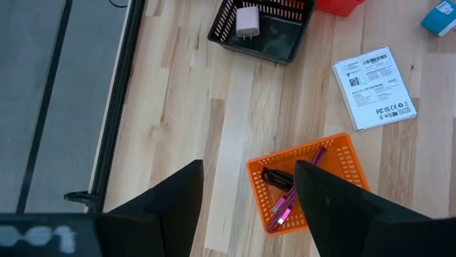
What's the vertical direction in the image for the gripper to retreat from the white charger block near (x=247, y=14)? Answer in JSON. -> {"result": "down"}
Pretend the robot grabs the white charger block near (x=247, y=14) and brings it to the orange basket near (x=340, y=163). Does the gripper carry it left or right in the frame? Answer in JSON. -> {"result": "right"}
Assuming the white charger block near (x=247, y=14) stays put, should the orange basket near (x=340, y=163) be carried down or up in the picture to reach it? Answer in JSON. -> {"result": "up"}
